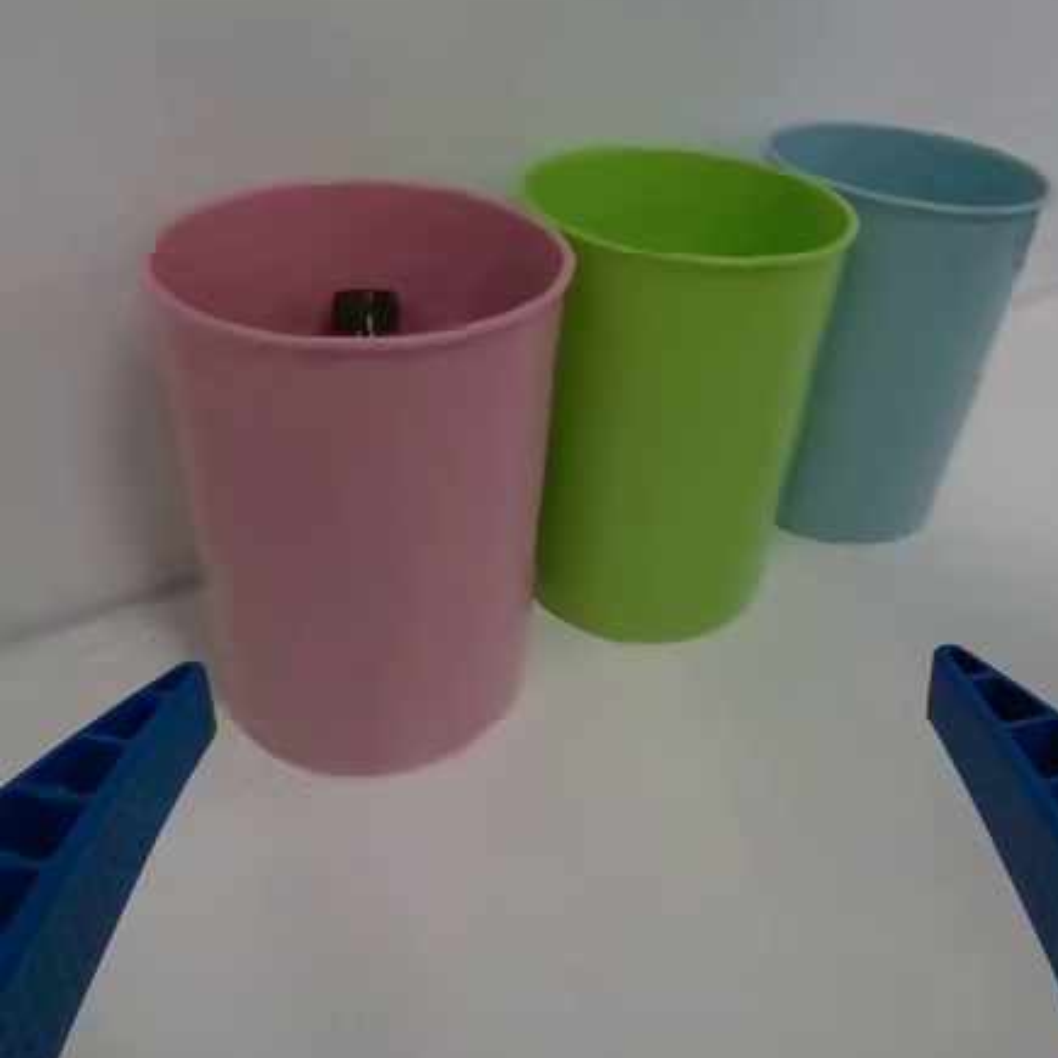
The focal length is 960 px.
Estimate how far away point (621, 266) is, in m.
0.40
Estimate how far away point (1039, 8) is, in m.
0.70
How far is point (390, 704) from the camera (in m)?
0.41
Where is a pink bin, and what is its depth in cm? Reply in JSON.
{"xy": [366, 509], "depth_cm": 34.9}
